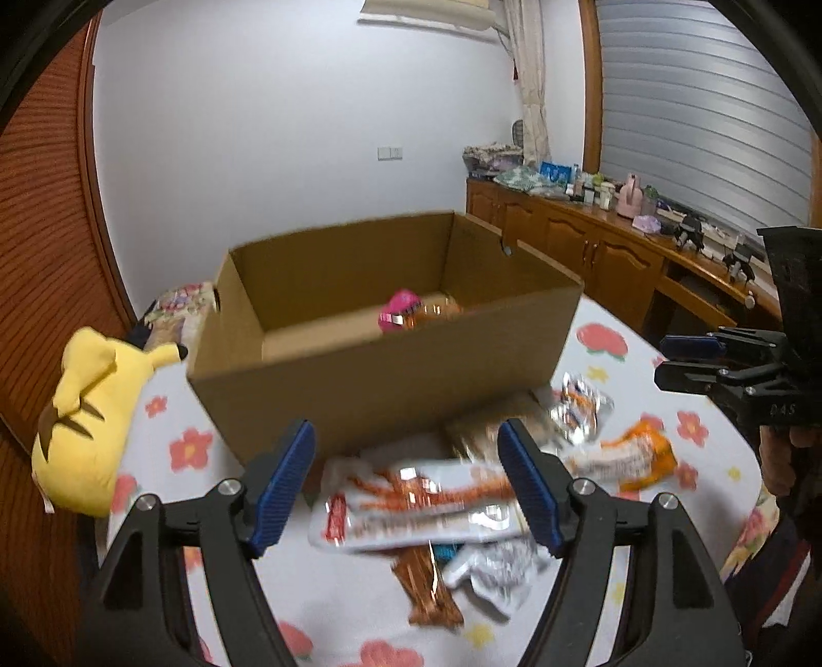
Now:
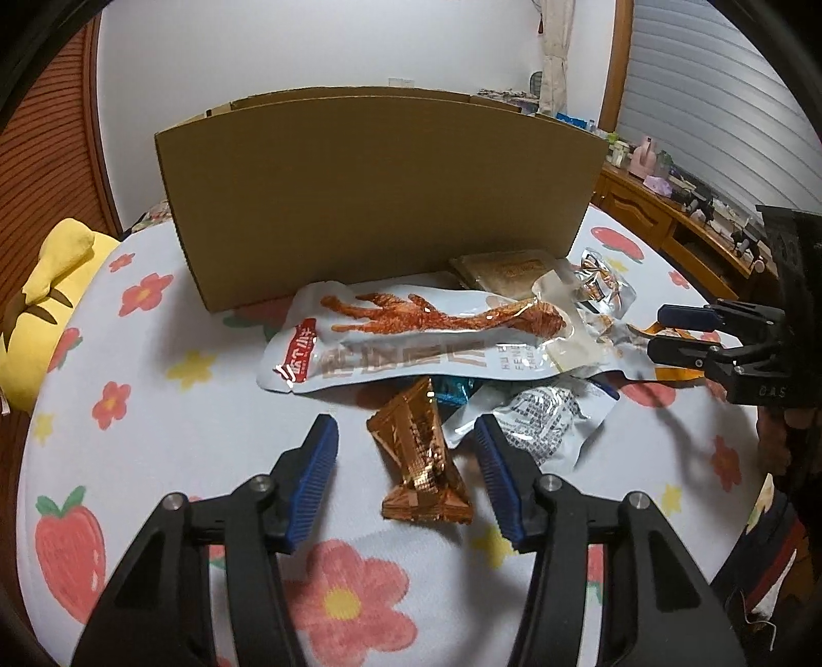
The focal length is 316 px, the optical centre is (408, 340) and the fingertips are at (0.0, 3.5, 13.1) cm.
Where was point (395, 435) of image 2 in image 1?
[411, 581]
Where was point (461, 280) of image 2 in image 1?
[453, 445]
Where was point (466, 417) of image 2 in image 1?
[456, 565]
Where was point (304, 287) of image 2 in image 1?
[330, 459]
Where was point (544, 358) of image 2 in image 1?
[513, 520]
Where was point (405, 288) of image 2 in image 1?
[410, 462]
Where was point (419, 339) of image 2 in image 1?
[421, 512]
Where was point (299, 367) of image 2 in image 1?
[338, 531]
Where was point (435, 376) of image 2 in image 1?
[434, 540]
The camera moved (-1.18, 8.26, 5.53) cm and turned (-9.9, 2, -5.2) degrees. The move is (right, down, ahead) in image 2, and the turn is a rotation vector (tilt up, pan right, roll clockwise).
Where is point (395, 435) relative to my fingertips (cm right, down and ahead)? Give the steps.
Same point in image 1: (411, 581)
Lens distortion: too large to triangulate
Estimated depth ≈ 12.4 cm
Right of the camera ≈ -0.5 cm
Down from the camera ≈ 3.9 cm
Offset = (right, down, depth) - fingertips = (-0.5, 3.9, 12.4) - (0.0, 3.5, 13.1) = (-0.5, 0.4, -0.7) cm
Is that point where the fingertips would close? yes
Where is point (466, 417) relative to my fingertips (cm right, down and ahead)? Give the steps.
Same point in image 1: (456, 565)
Lens distortion: too large to triangulate
Estimated depth ≈ 12.9 cm
Right of the camera = (x - centre x) * depth / focal length = (466 - 408) * 12.9 / 316 = 2.4 cm
Down from the camera = (y - centre y) * depth / focal length = (417 - 340) * 12.9 / 316 = 3.1 cm
Offset = (right, down, depth) - fingertips = (2.4, 3.1, 12.9) - (0.0, 3.5, 13.1) = (2.4, -0.4, -0.2) cm
Is that point where the fingertips would close? maybe
